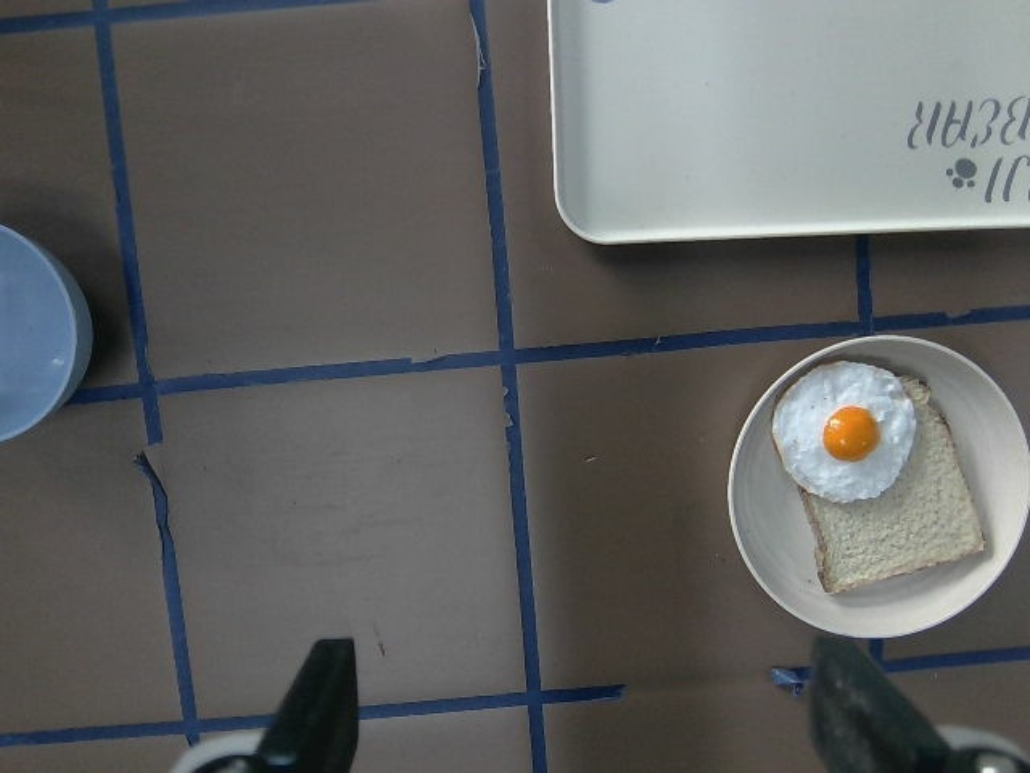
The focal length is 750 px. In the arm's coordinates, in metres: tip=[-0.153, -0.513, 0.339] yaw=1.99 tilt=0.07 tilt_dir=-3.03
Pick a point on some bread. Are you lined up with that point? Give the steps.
Bread: at (921, 524)
Spot straight below the gripper: (532, 449)
Gap right in the picture ~ 0.254 m
Gap up in the picture ~ -0.053 m
Picture right, in the arm's axes = (cos(yaw), sin(yaw)) = (cos(1.99), sin(1.99)) = (-0.407, 0.913)
Picture up, in the arm's axes = (-sin(yaw), cos(yaw)) = (-0.913, -0.407)
Move = gap right * picture right + gap up * picture up = 0.254 * (-0.407, 0.913) + (-0.053) * (-0.913, -0.407) = (-0.055, 0.253) m
New position = tip + move = (-0.153, -0.513) + (-0.055, 0.253) = (-0.208, -0.260) m
Length of the move = sqrt((-0.055)**2 + 0.253**2) = 0.259 m
Lined up (within 0.02 m)? 0.259 >= 0.02, so no
